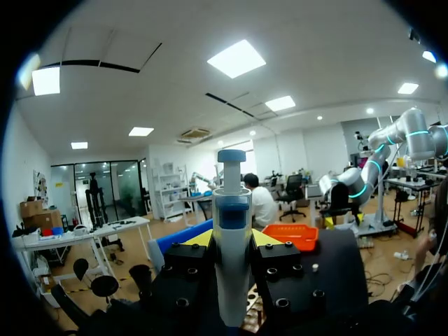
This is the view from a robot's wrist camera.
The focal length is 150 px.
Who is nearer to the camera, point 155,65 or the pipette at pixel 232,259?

the pipette at pixel 232,259

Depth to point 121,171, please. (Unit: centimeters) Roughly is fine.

466 cm

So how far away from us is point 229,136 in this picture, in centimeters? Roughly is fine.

510 cm

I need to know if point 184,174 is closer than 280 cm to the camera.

no

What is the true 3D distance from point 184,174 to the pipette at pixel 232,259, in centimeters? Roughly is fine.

552 cm

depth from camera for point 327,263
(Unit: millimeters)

432 mm

